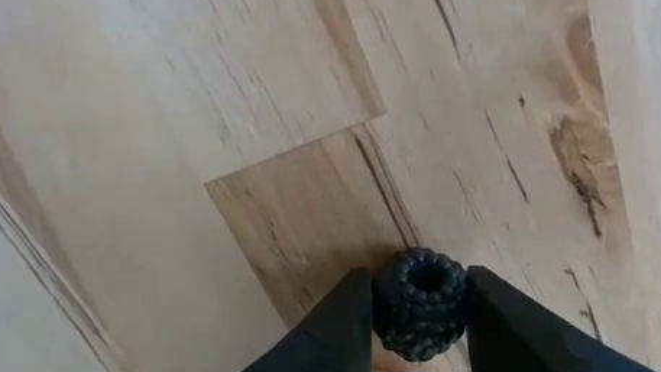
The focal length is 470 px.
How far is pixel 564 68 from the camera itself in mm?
93

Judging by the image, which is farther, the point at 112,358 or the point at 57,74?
the point at 112,358

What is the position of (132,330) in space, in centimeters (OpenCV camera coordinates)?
(-5.1, 3.7, 12.5)

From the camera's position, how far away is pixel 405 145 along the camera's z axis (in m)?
0.10

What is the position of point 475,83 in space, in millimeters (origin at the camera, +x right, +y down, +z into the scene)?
(30, -21, 96)

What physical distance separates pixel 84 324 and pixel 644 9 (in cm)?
14.7

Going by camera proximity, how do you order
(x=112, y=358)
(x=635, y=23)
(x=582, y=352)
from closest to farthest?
(x=582, y=352) < (x=635, y=23) < (x=112, y=358)

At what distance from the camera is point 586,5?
0.291ft

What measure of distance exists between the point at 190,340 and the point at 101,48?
0.07 m

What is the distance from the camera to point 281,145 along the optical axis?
104 millimetres

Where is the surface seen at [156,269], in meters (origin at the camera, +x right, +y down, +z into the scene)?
(-0.042, 0.020, 0.117)

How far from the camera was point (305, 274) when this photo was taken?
0.377 feet

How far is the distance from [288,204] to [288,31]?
0.122ft

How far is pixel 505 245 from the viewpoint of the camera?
10.8 cm

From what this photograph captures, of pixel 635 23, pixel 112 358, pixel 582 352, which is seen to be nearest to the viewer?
pixel 582 352

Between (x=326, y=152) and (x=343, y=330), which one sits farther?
(x=326, y=152)

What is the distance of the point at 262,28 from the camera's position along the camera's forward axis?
0.10m

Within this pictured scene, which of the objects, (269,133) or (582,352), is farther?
(269,133)

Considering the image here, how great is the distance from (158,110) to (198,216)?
25 millimetres

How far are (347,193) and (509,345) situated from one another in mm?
49

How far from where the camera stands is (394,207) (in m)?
0.11

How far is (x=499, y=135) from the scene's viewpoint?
0.325 feet

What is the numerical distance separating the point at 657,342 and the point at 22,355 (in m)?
0.17
